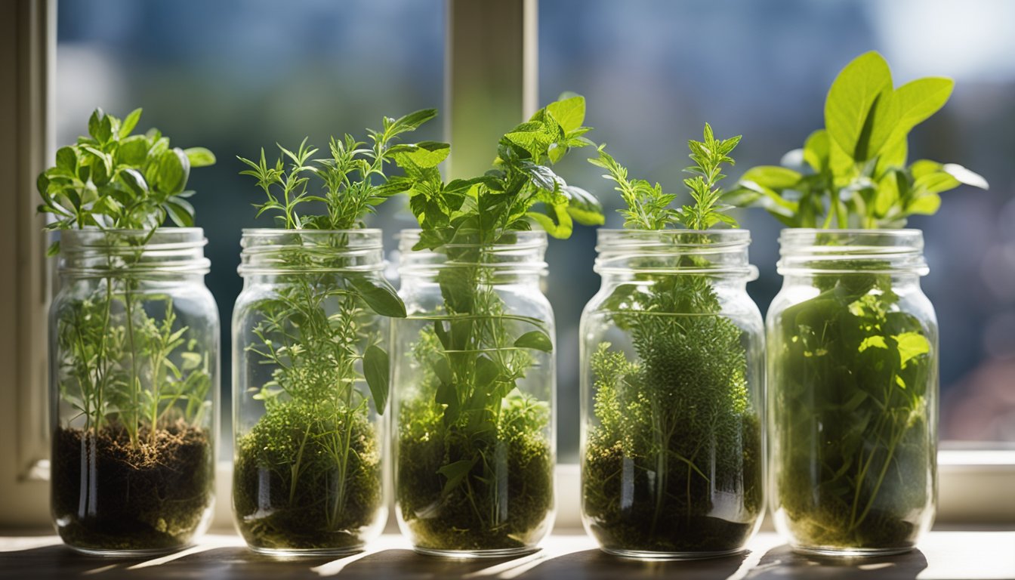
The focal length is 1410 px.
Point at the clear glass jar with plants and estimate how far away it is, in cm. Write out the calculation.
Pixel: (853, 321)
Edge pixels: (849, 553), (869, 53)
Apparent size = √((869 - 849)² + (553 - 53)²) = 500 px
Physical size ≈ 25.6 cm
Distance = focal length · physical size / apparent size = 1410 · 25.6 / 500 = 72.2 cm
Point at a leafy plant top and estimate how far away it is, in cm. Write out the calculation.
Pixel: (860, 158)
Edge pixels: (736, 205), (953, 84)
Apparent size = √((953 - 736)² + (205 - 84)²) = 248 px
Physical size ≈ 13.8 cm
Distance = focal length · physical size / apparent size = 1410 · 13.8 / 248 = 78.5 cm
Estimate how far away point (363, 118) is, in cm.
85.1
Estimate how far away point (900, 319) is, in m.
0.72
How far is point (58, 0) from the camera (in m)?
0.85
